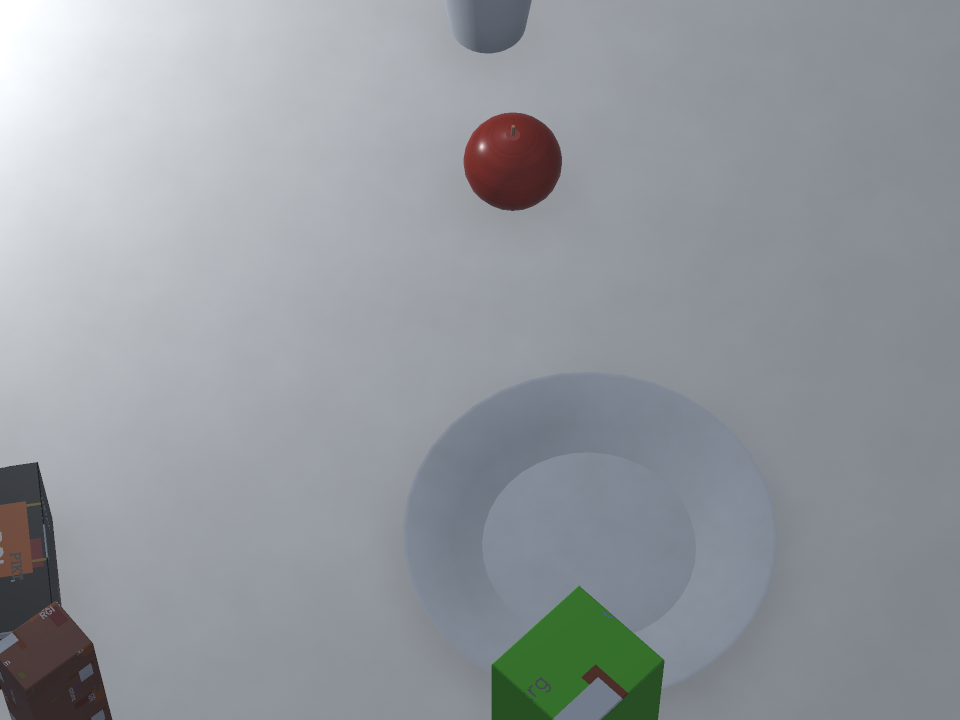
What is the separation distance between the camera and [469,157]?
6.995 feet

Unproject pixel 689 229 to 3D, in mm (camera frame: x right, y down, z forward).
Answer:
(152, -95, 2156)

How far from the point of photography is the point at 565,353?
2.10 meters

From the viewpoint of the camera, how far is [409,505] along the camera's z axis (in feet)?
6.59

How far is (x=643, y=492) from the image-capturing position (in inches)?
80.18

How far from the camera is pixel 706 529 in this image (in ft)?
6.62

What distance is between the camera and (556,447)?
6.737ft

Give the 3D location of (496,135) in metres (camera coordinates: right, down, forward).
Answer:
(0.012, -0.160, 2.122)

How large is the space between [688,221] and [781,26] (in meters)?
0.20

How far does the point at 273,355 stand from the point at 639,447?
0.27 meters

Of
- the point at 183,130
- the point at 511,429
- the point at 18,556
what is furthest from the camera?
the point at 183,130

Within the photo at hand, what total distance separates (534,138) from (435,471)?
0.858ft

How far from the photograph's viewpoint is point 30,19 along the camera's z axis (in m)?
2.26

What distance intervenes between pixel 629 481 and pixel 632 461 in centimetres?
1.6

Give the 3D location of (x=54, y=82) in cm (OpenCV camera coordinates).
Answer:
(-31.9, -20.8, 222.9)

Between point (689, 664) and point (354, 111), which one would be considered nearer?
point (689, 664)

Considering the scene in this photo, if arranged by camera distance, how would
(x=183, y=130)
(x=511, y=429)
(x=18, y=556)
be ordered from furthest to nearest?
(x=183, y=130) → (x=511, y=429) → (x=18, y=556)

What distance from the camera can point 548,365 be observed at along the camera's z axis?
2.10m

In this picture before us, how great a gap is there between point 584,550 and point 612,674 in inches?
11.62

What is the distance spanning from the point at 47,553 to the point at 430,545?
25.7 cm

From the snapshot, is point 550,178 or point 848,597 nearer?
point 848,597

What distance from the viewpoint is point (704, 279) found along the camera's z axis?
213.4 centimetres
